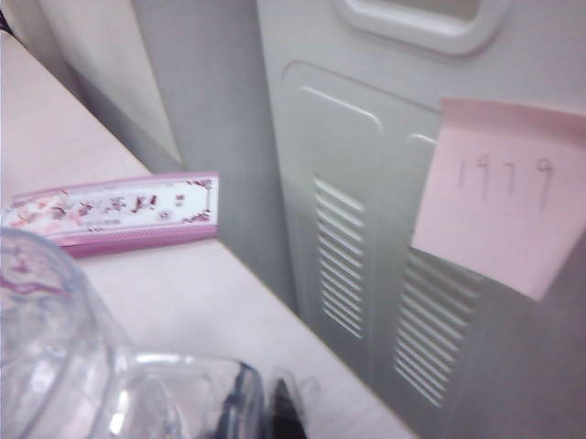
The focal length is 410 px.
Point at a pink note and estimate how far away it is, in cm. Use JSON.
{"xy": [500, 191], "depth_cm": 18.0}
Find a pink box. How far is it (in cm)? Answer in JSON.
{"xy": [118, 210], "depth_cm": 24.6}
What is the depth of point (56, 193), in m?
0.263
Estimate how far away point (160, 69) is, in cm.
27.9
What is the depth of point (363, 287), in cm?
34.2
